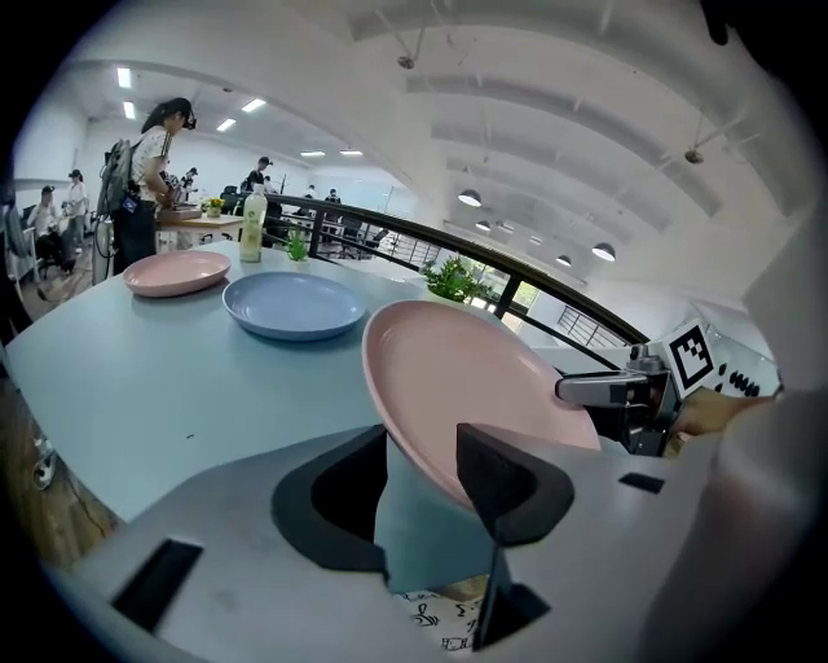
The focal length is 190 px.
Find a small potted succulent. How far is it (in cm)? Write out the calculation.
Pixel: (458, 284)
Opposite edges: (427, 285), (475, 276)
Size in pixels = sqrt((475 - 427)^2 + (285 - 276)^2) = 49 px
True size ≈ 11.8 cm
Distance = focal length * true size / size in pixels = 190 * 11.8 / 49 = 45.8 cm
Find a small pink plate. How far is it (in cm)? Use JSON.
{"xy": [441, 367], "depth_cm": 16.1}
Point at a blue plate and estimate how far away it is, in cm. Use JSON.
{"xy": [274, 304], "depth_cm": 30.6}
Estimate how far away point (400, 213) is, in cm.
549.8
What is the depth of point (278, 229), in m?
2.394
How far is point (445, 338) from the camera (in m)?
0.188
